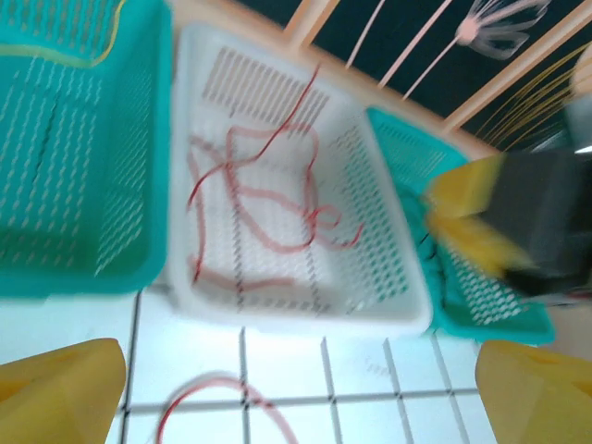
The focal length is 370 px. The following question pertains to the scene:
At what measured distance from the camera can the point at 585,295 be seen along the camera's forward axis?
0.187 metres

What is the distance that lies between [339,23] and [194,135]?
0.831 ft

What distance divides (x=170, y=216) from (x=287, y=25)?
36.3cm

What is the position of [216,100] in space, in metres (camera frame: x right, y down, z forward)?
(-0.101, -0.161, 0.476)

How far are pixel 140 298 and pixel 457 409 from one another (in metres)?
0.414

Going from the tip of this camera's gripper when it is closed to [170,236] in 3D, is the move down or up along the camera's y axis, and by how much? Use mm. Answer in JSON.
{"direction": "up", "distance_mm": 26}

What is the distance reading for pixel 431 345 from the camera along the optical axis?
0.504 meters

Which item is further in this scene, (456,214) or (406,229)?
(406,229)

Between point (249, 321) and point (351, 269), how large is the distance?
21.8 cm

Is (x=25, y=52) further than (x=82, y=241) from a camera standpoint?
Yes

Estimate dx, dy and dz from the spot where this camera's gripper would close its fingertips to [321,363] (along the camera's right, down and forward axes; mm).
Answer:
(28, 115, 296)

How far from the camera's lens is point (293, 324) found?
0.881 ft

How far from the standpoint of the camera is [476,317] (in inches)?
22.31

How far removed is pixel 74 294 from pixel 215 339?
0.531 feet

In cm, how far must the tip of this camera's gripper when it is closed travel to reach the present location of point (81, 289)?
16.1

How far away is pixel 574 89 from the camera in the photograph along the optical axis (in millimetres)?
650

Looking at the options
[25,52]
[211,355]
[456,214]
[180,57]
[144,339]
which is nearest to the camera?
[456,214]

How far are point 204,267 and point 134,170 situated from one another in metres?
0.119

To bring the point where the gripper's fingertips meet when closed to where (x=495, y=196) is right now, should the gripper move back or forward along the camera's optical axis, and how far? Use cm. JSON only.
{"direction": "forward", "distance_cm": 8.5}

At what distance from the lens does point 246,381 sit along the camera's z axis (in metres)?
0.334

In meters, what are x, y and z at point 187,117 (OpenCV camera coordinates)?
(-0.095, -0.096, 0.325)

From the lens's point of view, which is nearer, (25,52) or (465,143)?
(25,52)

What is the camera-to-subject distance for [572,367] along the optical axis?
75 millimetres

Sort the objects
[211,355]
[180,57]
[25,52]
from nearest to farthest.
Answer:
[211,355] < [180,57] < [25,52]

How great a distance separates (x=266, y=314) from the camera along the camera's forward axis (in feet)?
0.852

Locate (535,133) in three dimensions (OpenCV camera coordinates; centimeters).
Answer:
(48.9, -18.3, 73.5)

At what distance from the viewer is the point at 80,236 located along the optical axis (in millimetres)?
314
